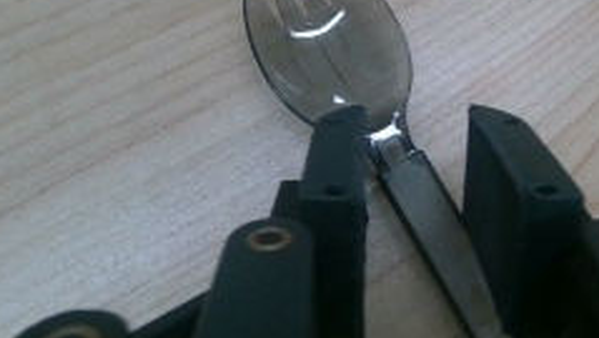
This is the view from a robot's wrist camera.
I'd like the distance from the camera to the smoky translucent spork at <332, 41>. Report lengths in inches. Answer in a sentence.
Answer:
It's about 4.0 inches away.
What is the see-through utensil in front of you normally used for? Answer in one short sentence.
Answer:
It is normally used for eating food.
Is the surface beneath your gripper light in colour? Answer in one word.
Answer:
Yes
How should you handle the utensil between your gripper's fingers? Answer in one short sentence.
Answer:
Grip it gently by the handle so that the thin plastic doesn't crack.
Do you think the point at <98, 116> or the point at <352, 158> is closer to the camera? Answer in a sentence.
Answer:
The point at <352, 158> is closer to the camera.
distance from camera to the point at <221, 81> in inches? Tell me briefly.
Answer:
Depth: 4.9 inches.
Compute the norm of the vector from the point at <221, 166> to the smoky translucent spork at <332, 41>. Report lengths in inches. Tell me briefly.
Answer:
approx 1.5 inches
